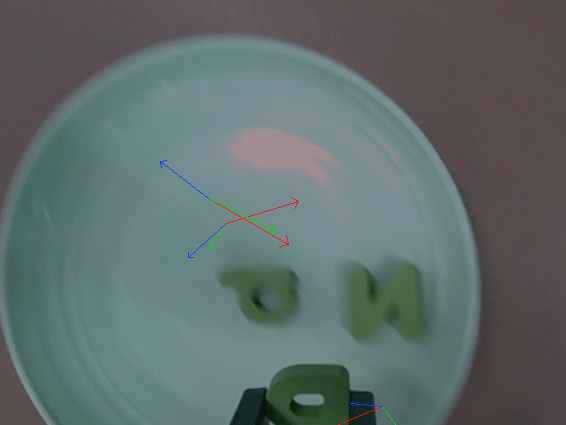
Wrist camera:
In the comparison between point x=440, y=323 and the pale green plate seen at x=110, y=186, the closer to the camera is point x=440, y=323.
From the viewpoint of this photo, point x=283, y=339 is 22.4 cm away.
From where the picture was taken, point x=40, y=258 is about 23.5 cm away.
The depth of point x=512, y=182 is 20.9 cm.
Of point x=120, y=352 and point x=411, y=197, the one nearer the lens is point x=411, y=197.
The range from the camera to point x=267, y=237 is 22.5 cm.
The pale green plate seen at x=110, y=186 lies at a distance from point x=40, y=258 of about 4.4 cm.
